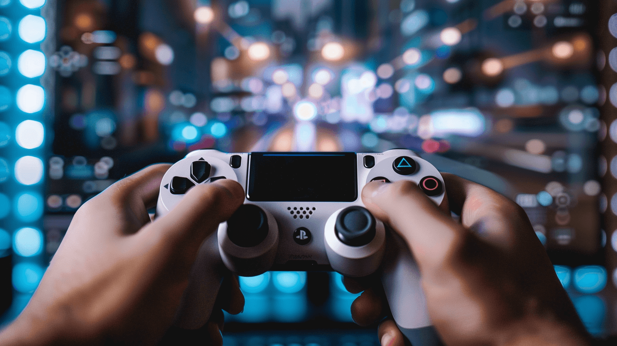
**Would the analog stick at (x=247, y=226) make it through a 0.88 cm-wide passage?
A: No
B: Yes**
A

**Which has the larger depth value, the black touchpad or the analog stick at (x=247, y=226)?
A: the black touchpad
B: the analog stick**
A

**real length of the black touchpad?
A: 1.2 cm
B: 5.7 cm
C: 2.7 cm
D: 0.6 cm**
B

